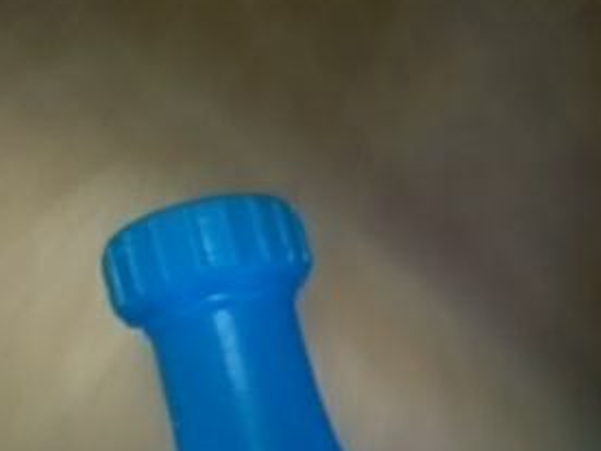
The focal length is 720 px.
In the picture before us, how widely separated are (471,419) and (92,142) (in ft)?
0.198

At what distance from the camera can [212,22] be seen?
0.323ft

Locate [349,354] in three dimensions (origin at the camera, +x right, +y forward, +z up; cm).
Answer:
(0.6, 9.1, -1.6)

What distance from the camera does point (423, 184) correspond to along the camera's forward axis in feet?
0.319

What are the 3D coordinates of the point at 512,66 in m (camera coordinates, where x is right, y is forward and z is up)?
(0.030, 0.103, 0.022)

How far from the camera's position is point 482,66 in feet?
0.335

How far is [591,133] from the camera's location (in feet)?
0.336

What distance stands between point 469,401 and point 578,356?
0.66 inches

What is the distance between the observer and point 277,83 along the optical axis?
98 millimetres

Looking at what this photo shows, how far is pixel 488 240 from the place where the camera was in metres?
0.097

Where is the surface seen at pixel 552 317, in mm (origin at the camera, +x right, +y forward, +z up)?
(34, 96, -12)

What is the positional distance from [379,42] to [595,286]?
45 millimetres

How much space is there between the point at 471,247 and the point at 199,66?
0.043 m

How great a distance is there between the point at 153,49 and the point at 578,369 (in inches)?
2.78

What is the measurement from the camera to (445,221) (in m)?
0.097

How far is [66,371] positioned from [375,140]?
5.0 cm

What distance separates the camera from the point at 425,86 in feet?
0.330

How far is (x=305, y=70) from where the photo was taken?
9.9 cm
